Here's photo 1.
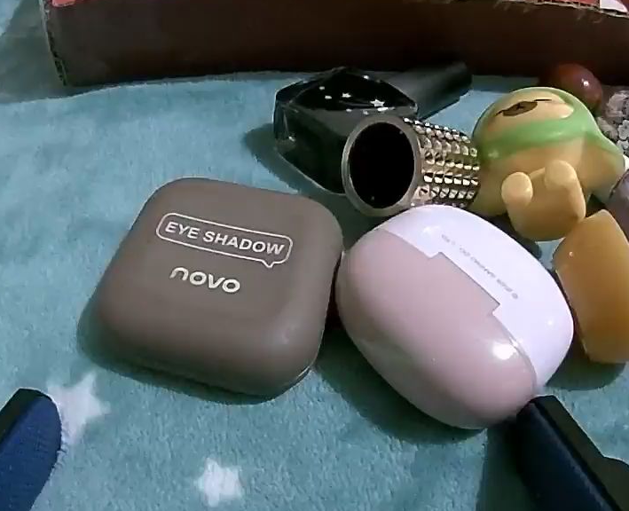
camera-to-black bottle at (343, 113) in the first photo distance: 149 millimeters
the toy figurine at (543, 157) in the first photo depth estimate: 132 millimeters
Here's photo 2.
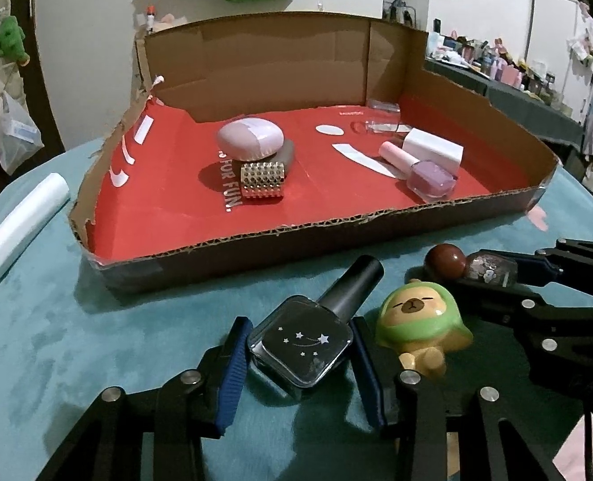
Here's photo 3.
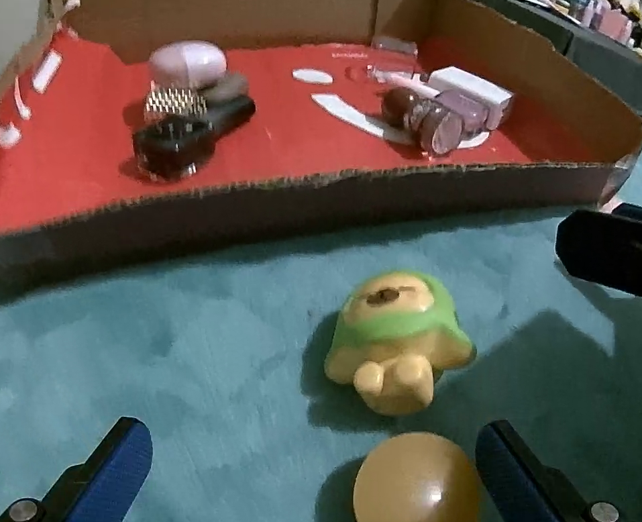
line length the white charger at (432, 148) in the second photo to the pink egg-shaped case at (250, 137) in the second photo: 163 millimeters
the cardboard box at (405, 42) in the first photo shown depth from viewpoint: 183 millimeters
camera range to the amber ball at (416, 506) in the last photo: 89 millimeters
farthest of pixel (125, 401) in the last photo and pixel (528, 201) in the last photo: pixel (528, 201) in the last photo
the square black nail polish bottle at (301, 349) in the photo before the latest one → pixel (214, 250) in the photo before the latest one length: 58 millimeters
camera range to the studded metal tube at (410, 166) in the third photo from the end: 129 millimeters
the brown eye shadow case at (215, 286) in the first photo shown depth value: 109 millimeters
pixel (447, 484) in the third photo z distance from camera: 93 millimeters
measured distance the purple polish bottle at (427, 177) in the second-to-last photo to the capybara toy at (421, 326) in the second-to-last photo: 139 millimeters
